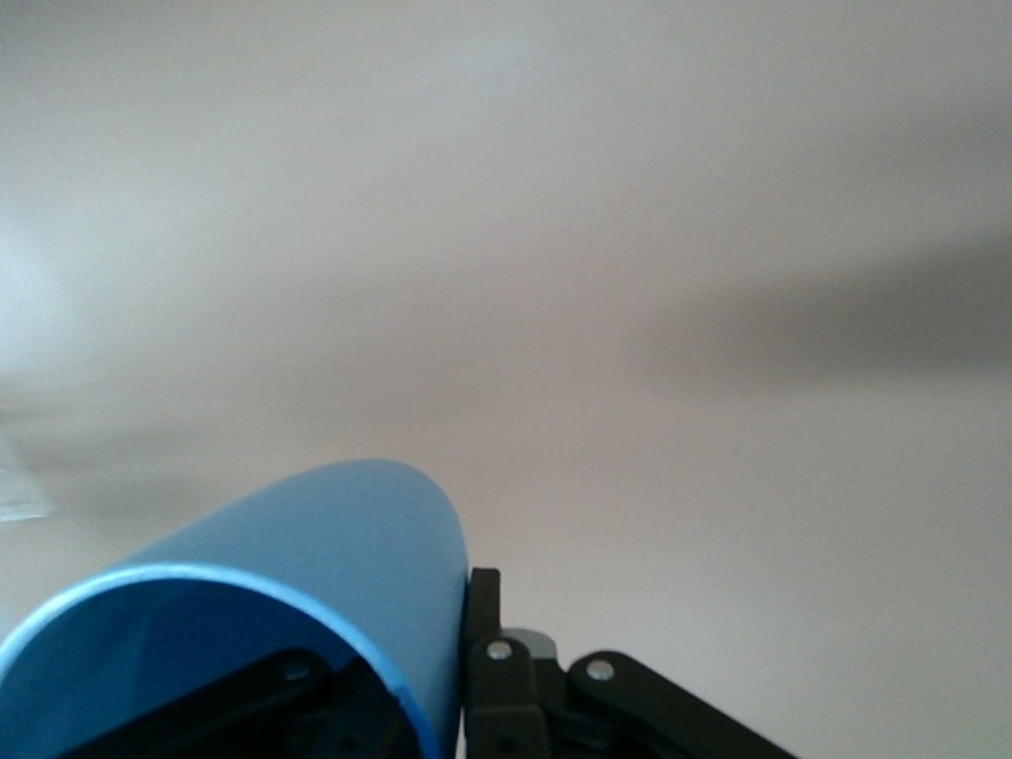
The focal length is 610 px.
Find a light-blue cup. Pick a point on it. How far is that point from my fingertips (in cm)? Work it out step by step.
Where the fingertips would meet: pixel (469, 604), depth ≈ 16.4 cm
Light-blue cup: pixel (339, 562), depth ≈ 11.3 cm
Ahead = object depth - fingertip depth = 11.3 - 16.4 = -5.1 cm
Right of the fingertips ≈ -2.1 cm
Down from the fingertips ≈ -2.6 cm
Distance = √(ahead² + right² + down²) = √((-5.1)² + (-2.1)² + (-2.6)²) = 6.1 cm
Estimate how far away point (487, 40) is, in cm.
39.5
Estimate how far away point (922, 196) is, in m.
0.346
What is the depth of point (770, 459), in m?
0.454
